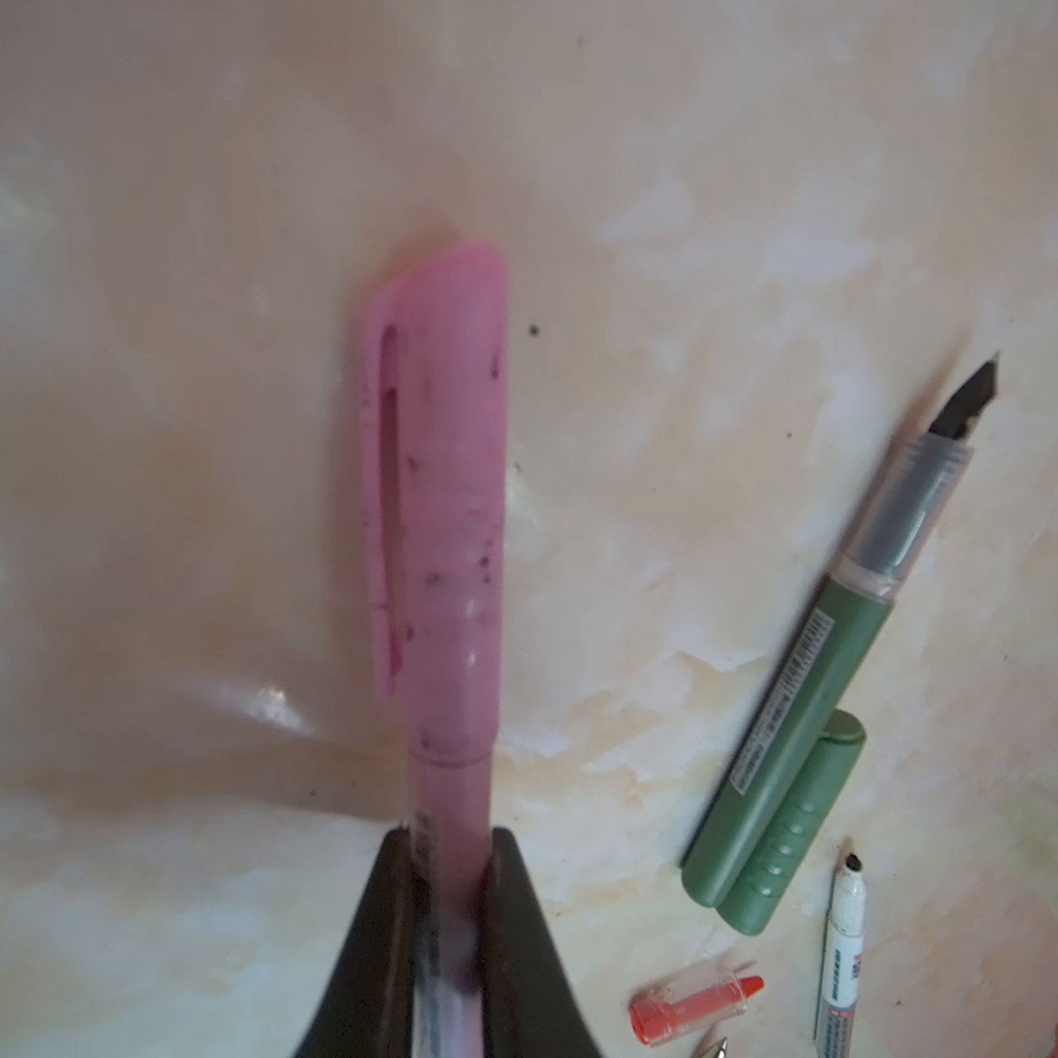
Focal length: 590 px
Slicing the image top to bottom at a point between the lilac pen at [418, 494] and the dark green pen at [859, 589], would the lilac pen at [418, 494] be in the left or right half? -> Left.
If the picture were gradually cropped from its right side, which of the lilac pen at [418, 494] or the dark green pen at [859, 589] would survive longer? -> The lilac pen.
In a depth map coloured red for near and blue for far, would the dark green pen at [859, 589] be redder than the lilac pen at [418, 494]? -> No.
If both were the same real size, which would look bigger in the photo: the dark green pen at [859, 589] or the lilac pen at [418, 494]? -> The lilac pen.
